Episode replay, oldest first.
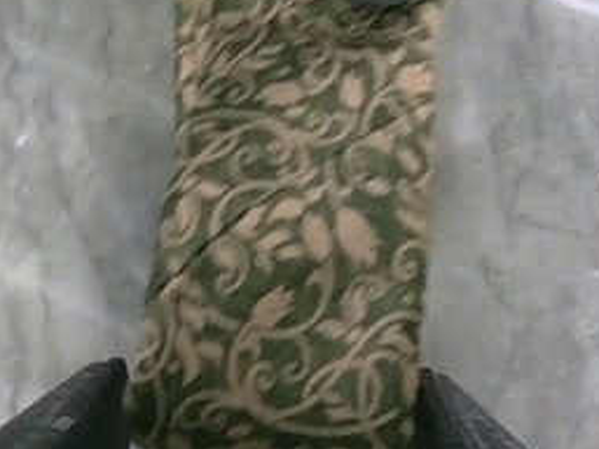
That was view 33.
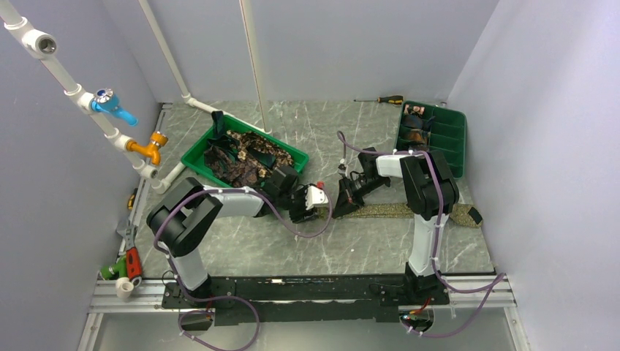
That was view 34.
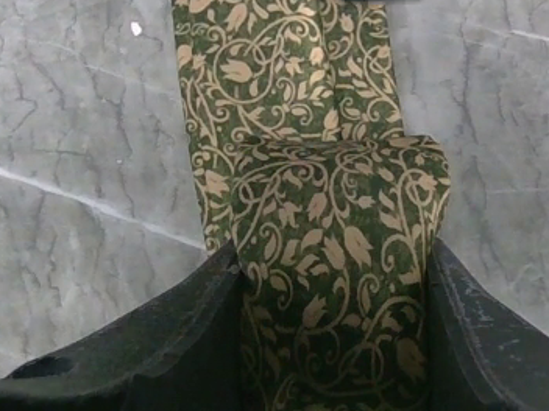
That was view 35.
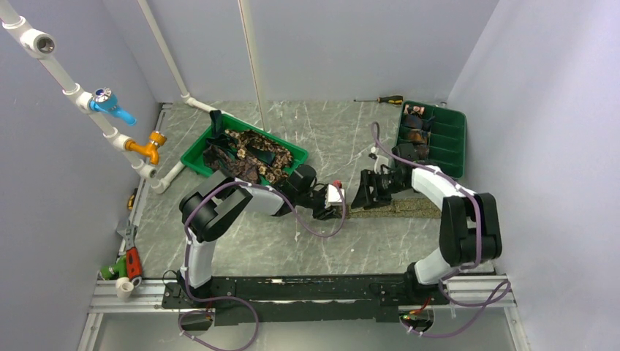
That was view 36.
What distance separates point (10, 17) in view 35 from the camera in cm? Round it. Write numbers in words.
twenty centimetres
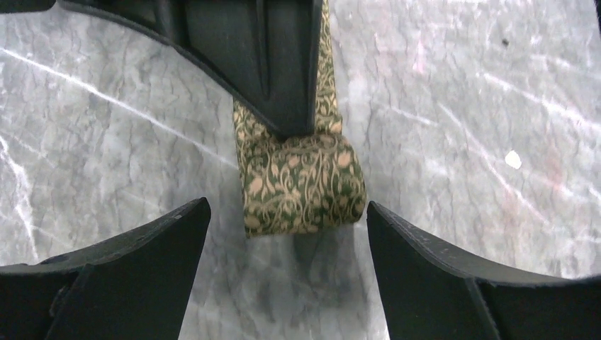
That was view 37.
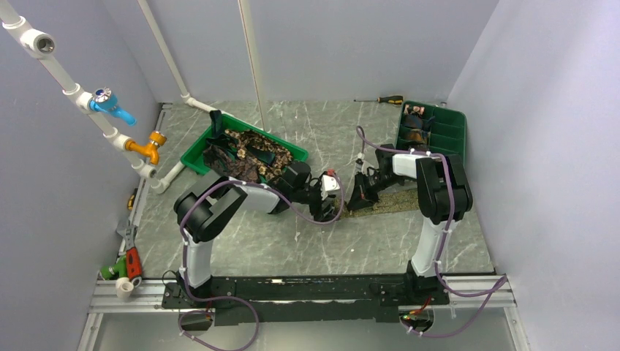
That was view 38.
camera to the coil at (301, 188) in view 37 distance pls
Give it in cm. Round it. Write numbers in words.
thirteen centimetres
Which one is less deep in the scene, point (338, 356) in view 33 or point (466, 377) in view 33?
point (338, 356) in view 33
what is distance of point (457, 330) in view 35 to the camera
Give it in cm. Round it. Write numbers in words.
nine centimetres
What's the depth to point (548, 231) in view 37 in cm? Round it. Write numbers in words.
eighteen centimetres
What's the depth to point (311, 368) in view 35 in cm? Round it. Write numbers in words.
twelve centimetres
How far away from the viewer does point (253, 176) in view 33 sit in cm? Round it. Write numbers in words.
thirteen centimetres
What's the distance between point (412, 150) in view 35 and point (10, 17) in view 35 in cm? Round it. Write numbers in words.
thirteen centimetres
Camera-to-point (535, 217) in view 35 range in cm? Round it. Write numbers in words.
sixteen centimetres
